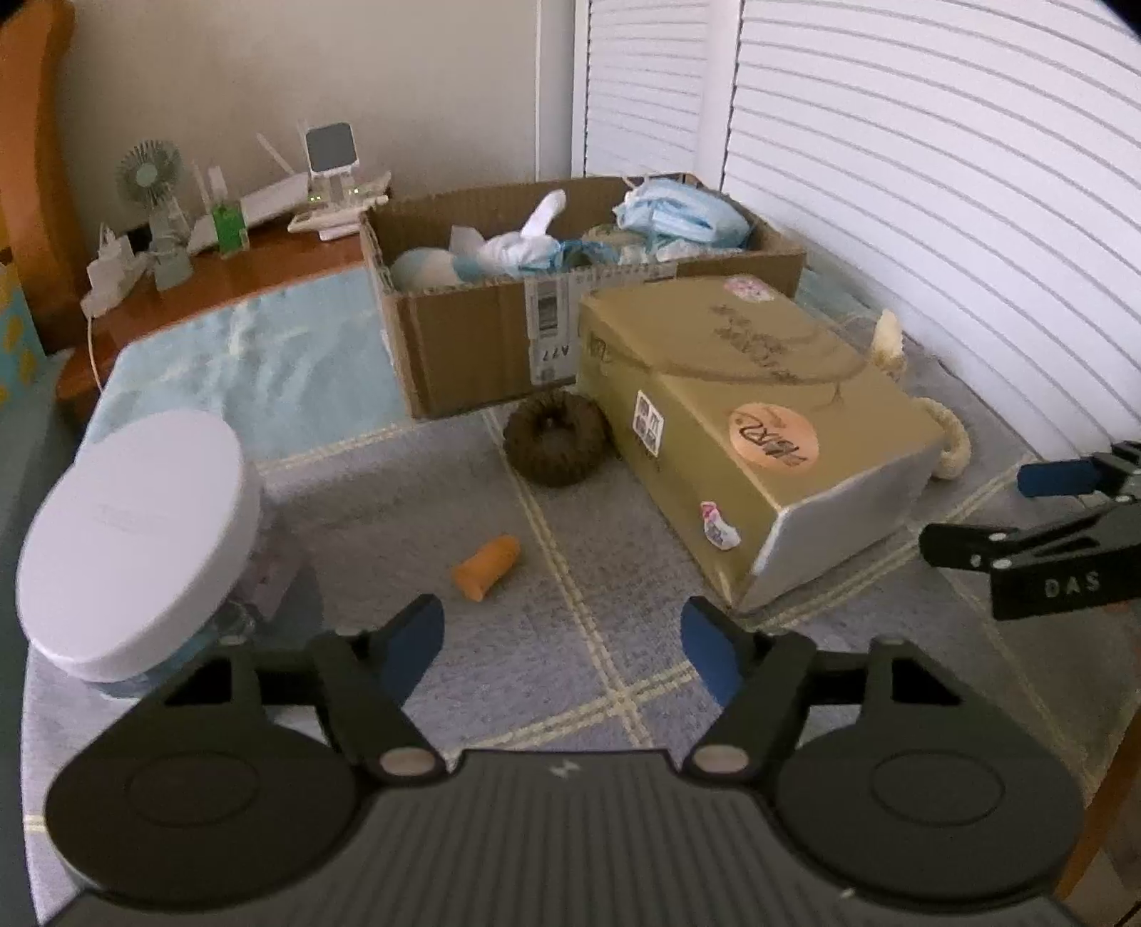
A grasp on the dark brown scrunchie at (x=556, y=448) requires a jaw opening of about 0.045 m.
Relative to the camera, the wooden nightstand at (x=214, y=285) sits at a depth of 0.510 m.
The range from the camera to the white lid at (x=135, y=549) is 0.110 m.
Straight-line distance, the open cardboard box at (x=463, y=342) to the dark brown scrunchie at (x=556, y=448): 0.062 m.
The camera is separated from the dark brown scrunchie at (x=556, y=448) by 0.219 m.
